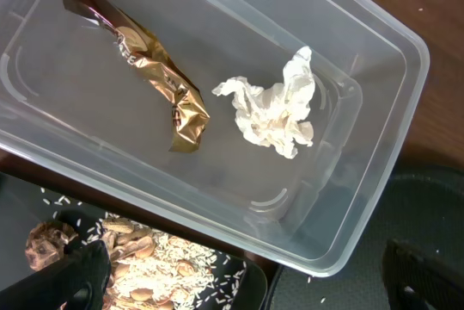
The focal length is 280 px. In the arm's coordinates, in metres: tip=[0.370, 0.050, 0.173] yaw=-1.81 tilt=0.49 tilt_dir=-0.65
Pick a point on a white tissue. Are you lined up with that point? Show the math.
White tissue: at (272, 108)
Where the gripper would land: (206, 188)
Error right in the image: about 0.053 m
Error up in the image: about 0.074 m
Image right, in the arm's axes = (cos(yaw), sin(yaw)) = (cos(-1.81), sin(-1.81)) = (-0.237, -0.972)
Image up, in the arm's axes = (-sin(yaw), cos(yaw)) = (0.972, -0.237)
Move = error right * image right + error up * image up = 0.053 * (-0.237, -0.972) + 0.074 * (0.972, -0.237) = (0.059, -0.069) m
Target = tip + move = (0.370, 0.050) + (0.059, -0.069) = (0.429, -0.019) m
Length of the move = sqrt(0.059^2 + (-0.069)^2) = 0.091 m
Lined up (within 0.02 m)? 0.091 >= 0.02, so no
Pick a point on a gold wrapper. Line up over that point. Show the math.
Gold wrapper: at (144, 52)
Where the gripper would land: (206, 188)
Error right in the image: about -0.054 m
Error up in the image: about 0.116 m
Image right, in the arm's axes = (cos(yaw), sin(yaw)) = (cos(-1.81), sin(-1.81)) = (-0.237, -0.972)
Image up, in the arm's axes = (-sin(yaw), cos(yaw)) = (0.972, -0.237)
Move = error right * image right + error up * image up = -0.054 * (-0.237, -0.972) + 0.116 * (0.972, -0.237) = (0.126, 0.025) m
Target = tip + move = (0.370, 0.050) + (0.126, 0.025) = (0.496, 0.075) m
Length of the move = sqrt(0.126^2 + 0.025^2) = 0.128 m
Lined up already (within 0.02 m)? 0.128 >= 0.02, so no
